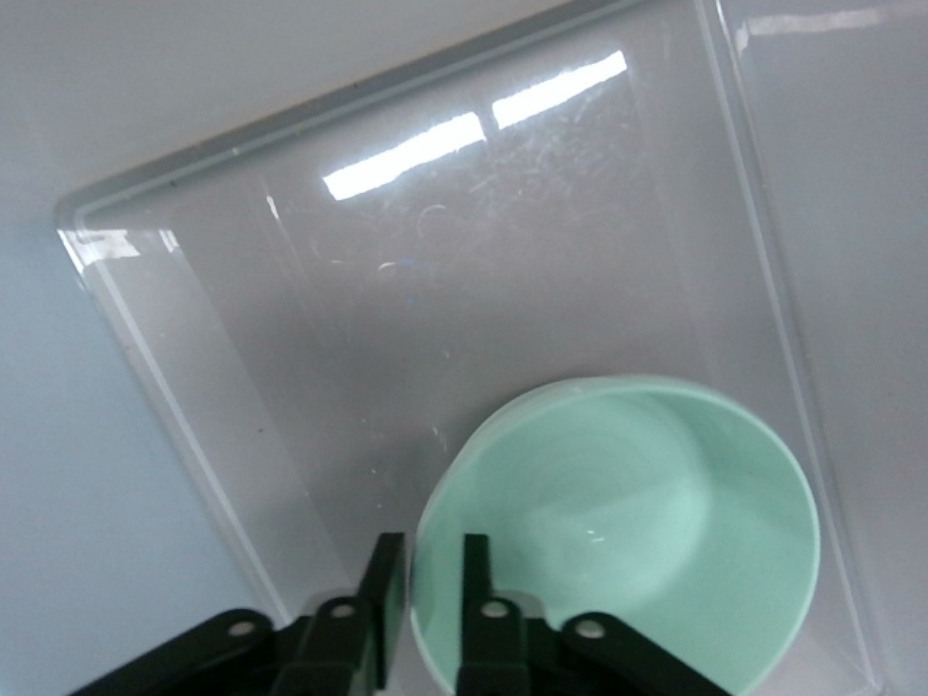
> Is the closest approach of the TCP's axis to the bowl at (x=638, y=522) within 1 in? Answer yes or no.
no
